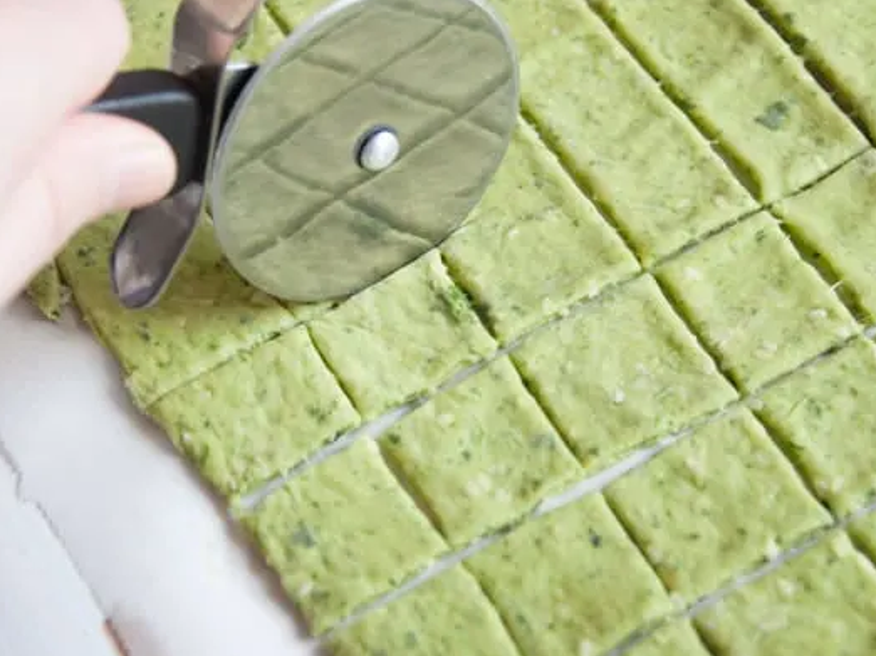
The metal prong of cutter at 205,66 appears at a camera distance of 0.38 meters.
